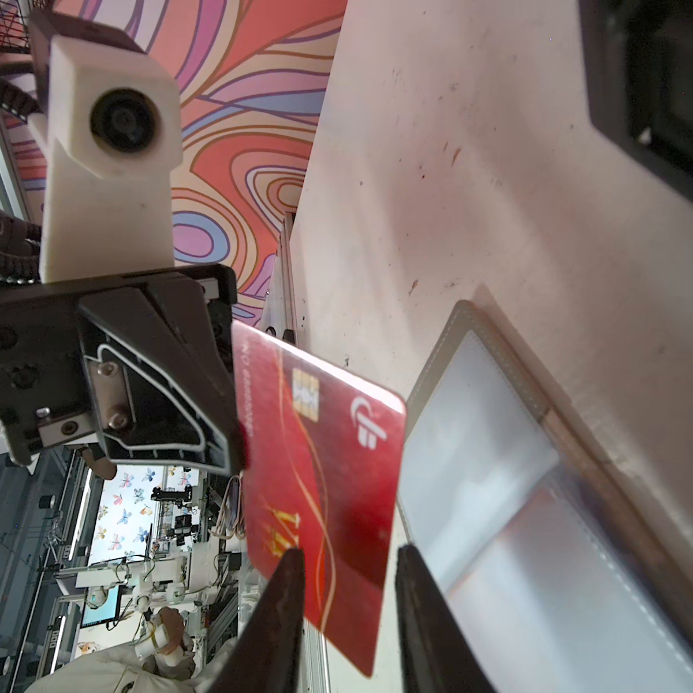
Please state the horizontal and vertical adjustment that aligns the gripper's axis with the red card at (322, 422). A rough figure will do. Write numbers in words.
Five millimetres to the left, thirty-one millimetres up.
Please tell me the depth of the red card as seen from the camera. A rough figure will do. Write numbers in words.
Ninety-one millimetres.
